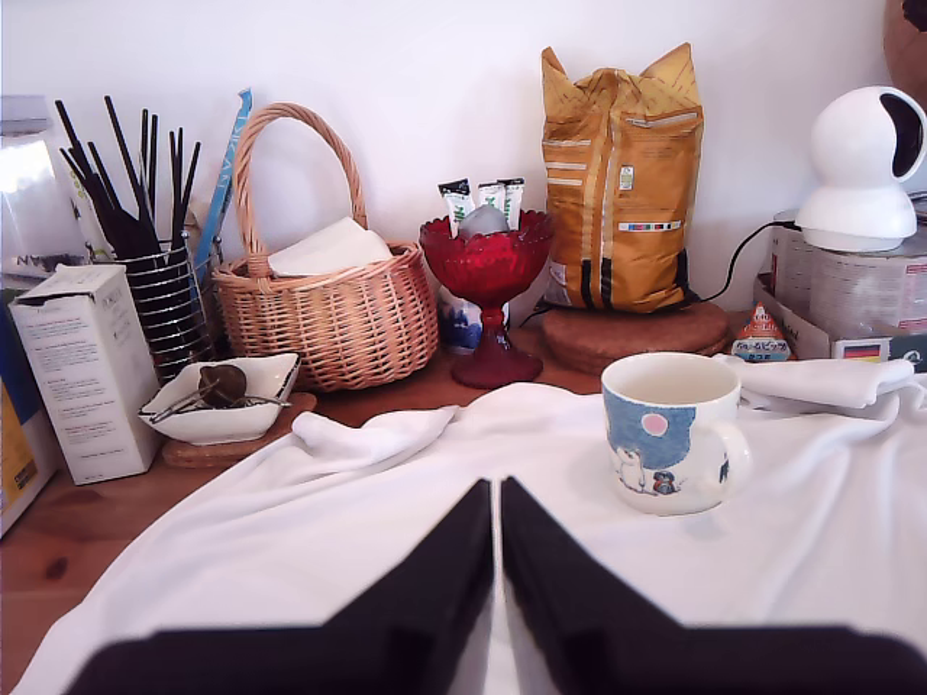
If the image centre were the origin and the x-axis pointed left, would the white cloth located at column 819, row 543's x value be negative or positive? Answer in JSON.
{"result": "negative"}
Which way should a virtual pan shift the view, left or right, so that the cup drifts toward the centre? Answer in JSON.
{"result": "right"}
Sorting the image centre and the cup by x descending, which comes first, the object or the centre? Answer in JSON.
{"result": "the object"}
